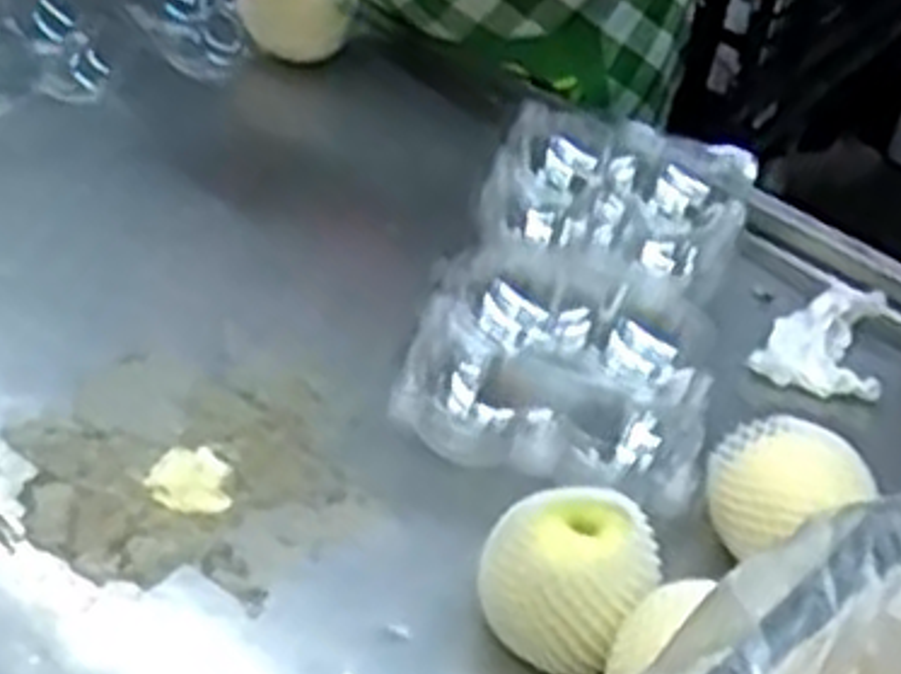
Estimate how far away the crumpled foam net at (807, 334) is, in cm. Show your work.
Opposite edges: (746, 365), (885, 296)
Actual span ≈ 10.8 cm
Span in the image = √((885 − 746)² + (365 − 296)²) = 155 px
Focal length ≈ 1490 px
Depth = focal length × actual span / span in the image = 1490 × 10.8 / 155 = 103.8 cm
